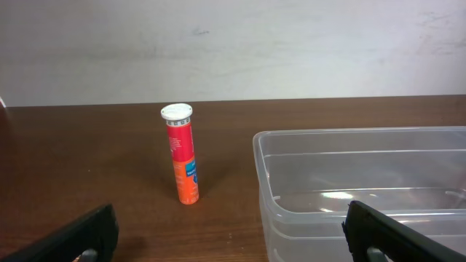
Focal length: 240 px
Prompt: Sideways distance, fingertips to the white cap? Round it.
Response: left by 6 cm

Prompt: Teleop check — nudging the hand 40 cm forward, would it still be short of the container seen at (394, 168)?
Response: no

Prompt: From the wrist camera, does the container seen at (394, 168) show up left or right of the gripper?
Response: right

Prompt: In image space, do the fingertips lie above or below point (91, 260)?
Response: above

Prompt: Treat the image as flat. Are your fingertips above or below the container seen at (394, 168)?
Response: below

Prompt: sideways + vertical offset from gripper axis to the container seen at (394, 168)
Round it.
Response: right by 23 cm, then down by 12 cm

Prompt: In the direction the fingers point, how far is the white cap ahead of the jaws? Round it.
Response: 18 cm

